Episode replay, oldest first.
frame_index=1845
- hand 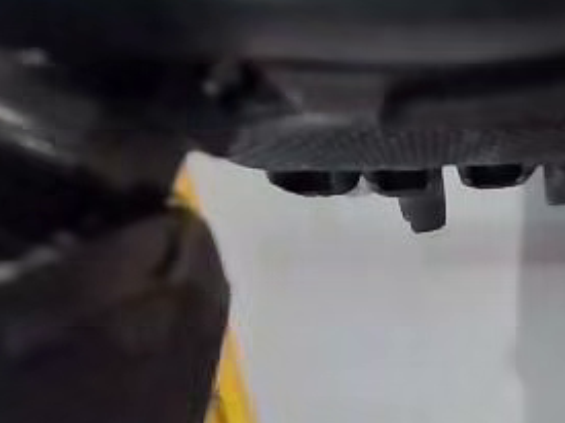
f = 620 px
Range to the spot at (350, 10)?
0.052 m
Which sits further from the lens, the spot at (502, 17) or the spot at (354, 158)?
the spot at (354, 158)
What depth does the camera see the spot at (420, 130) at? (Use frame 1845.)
0.066 m
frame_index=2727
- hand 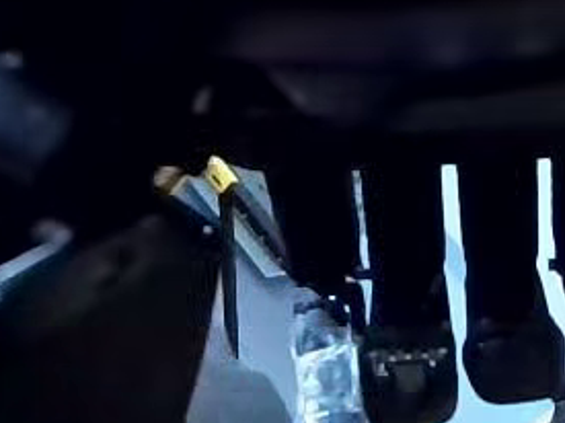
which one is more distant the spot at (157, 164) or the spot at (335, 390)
the spot at (335, 390)
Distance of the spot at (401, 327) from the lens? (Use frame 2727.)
0.106 m
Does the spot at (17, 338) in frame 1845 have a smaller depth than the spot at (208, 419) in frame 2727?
yes
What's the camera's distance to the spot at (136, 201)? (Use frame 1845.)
0.064 m
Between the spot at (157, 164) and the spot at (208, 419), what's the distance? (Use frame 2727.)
0.064 m
